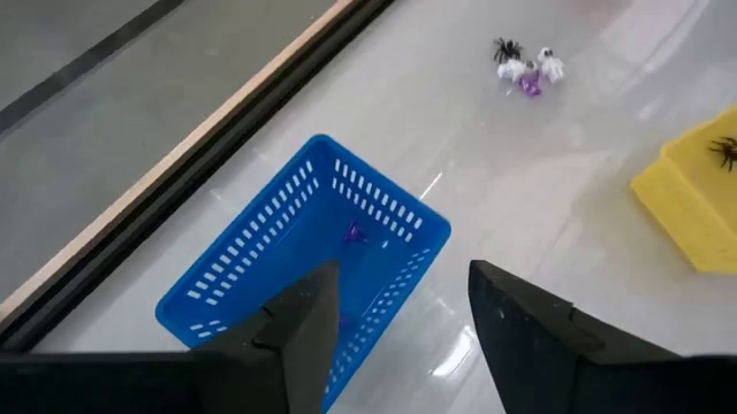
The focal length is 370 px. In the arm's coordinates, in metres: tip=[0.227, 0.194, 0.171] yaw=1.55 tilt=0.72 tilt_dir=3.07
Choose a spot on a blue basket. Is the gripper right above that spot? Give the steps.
Blue basket: at (302, 253)
Where the gripper would land: (380, 317)
Offset right in the image ≈ -0.055 m
Offset up in the image ≈ 0.051 m
Image right, in the arm's axes = (cos(yaw), sin(yaw)) = (cos(1.55), sin(1.55)) = (0.021, 1.000)
Image up, in the arm's axes = (-sin(yaw), cos(yaw)) = (-1.000, 0.021)
Move = offset right * image right + offset up * image up = -0.055 * (0.021, 1.000) + 0.051 * (-1.000, 0.021) = (-0.052, -0.054) m
New position = tip + move = (0.227, 0.194) + (-0.052, -0.054) = (0.175, 0.140) m
Distance to move = sqrt((-0.052)^2 + (-0.054)^2) = 0.075 m
Lined up (within 0.02 m)? 0.075 >= 0.02, so no
